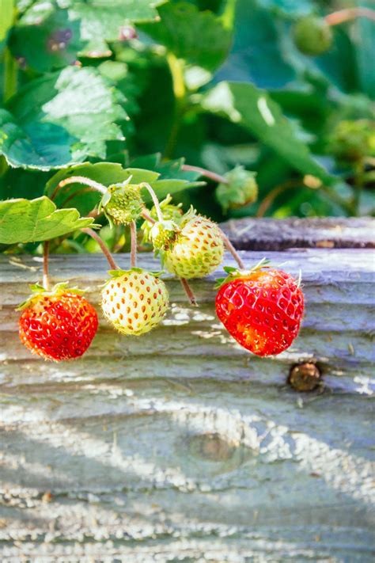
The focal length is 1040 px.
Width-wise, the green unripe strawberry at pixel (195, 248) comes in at 2.1 centimetres.
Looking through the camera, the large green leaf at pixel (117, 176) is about 34.4 centimetres away.
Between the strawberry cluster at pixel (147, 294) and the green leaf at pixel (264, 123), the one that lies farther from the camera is the green leaf.
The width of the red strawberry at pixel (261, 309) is 3.2 centimetres.
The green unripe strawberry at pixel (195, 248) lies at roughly 33.2 centimetres from the camera.
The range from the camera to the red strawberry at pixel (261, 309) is 33.4 centimetres.
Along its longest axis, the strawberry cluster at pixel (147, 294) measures 8.8 centimetres.
